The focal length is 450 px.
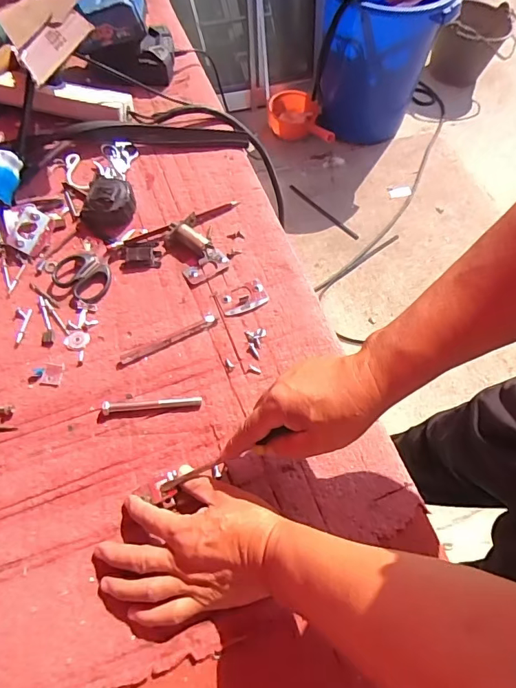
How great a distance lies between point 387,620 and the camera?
23.7 centimetres

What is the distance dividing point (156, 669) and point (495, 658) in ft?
0.944

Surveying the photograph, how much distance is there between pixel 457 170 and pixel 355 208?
45.0 centimetres

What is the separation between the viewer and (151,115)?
2.095ft

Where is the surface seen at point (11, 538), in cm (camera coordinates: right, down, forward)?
(-22.6, 17.8, 41.1)

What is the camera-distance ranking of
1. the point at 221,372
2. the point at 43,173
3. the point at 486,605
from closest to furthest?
1. the point at 486,605
2. the point at 221,372
3. the point at 43,173

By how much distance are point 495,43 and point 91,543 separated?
7.099 feet

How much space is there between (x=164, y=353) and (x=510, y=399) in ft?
1.412

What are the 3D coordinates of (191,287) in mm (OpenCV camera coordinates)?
(-79, -67, 531)

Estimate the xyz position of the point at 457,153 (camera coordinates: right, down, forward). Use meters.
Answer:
(0.737, -0.704, 1.657)

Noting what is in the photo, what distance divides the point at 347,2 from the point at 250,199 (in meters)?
1.045

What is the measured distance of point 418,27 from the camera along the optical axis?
1.290 meters

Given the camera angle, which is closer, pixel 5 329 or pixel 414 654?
pixel 414 654

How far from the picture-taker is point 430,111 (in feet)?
5.716

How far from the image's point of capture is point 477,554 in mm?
1053

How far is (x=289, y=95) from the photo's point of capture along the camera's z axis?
1.635 m

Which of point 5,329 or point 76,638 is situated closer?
point 76,638

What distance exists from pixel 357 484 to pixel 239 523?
0.132m

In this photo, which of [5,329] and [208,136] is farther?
[208,136]

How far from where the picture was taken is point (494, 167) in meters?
1.625

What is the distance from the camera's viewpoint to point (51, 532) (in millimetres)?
413

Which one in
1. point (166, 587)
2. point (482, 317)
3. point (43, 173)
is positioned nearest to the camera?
point (482, 317)

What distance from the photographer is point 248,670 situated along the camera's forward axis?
370 mm
